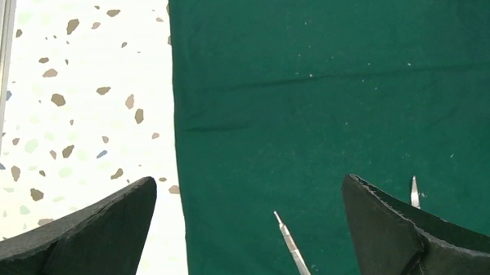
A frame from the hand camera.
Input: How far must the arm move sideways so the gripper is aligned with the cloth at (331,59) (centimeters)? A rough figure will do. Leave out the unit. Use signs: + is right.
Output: 9
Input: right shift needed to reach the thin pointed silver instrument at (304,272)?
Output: yep
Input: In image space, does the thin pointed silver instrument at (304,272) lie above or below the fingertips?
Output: below
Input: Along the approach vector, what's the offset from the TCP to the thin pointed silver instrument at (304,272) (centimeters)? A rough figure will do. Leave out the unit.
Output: 5
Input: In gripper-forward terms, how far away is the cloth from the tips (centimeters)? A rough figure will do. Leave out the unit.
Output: 26
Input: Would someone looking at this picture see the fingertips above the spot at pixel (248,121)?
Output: nope
